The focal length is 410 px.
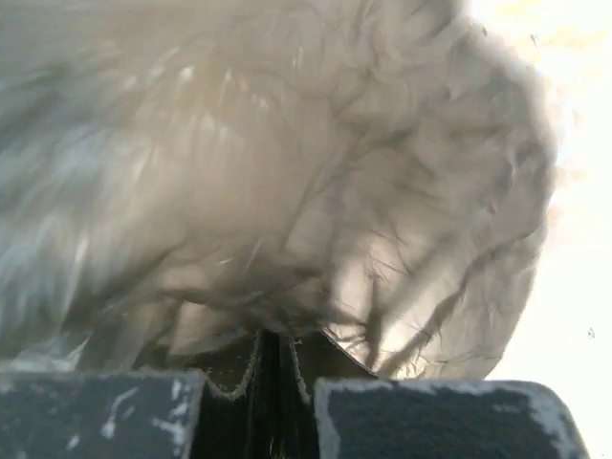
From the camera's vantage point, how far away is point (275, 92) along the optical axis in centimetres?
19.9

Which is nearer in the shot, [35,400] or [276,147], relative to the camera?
[35,400]

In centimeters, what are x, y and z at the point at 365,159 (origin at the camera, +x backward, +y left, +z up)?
(-19.4, -2.8, 3.3)

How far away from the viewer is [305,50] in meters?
0.201

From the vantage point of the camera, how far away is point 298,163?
193 mm

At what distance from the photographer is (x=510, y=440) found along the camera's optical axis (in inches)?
1.20

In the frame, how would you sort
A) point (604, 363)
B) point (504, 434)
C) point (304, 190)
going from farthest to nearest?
point (604, 363) → point (304, 190) → point (504, 434)

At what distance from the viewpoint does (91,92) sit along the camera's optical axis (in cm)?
21.1

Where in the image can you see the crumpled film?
[247, 182]

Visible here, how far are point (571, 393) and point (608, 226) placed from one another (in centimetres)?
9.4

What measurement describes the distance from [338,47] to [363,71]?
0.017m

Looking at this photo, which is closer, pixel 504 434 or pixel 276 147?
pixel 504 434

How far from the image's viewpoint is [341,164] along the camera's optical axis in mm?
193

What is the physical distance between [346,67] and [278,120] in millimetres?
42

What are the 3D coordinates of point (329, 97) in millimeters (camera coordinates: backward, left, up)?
(-197, -11, 63)

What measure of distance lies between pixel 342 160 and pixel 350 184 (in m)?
0.012

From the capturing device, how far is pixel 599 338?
0.728 ft

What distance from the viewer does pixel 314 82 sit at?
19.9cm
